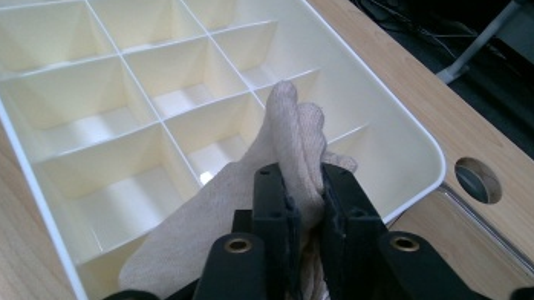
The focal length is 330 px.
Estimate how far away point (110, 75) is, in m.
0.22
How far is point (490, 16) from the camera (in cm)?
174.6
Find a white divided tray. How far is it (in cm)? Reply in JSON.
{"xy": [130, 71], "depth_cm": 20.2}
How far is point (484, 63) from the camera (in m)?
1.76
